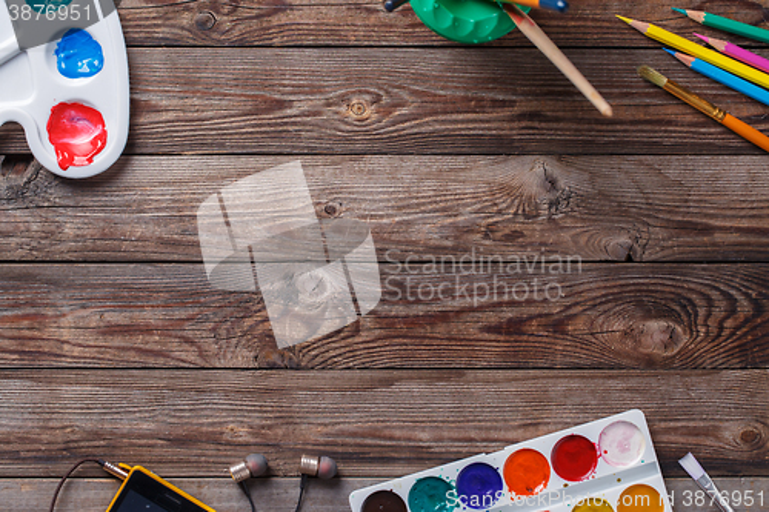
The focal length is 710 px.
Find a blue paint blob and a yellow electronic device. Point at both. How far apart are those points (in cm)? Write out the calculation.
Blue paint blob: pixel (79, 54), depth ≈ 36.4 cm
Yellow electronic device: pixel (153, 495), depth ≈ 35.6 cm
Gap across the image ≈ 22.8 cm
Depth gap = 36.4 - 35.6 = 0.8 cm
Total distance = √(gap across the image² + depth gap²) = √(22.8² + 0.8²) = 22.8 cm
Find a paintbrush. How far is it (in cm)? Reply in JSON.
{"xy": [703, 482], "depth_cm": 36.6}
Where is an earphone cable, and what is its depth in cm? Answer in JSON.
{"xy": [71, 472], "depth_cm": 36.7}
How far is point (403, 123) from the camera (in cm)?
36.9
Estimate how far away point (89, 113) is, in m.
0.367
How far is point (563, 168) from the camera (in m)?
0.370
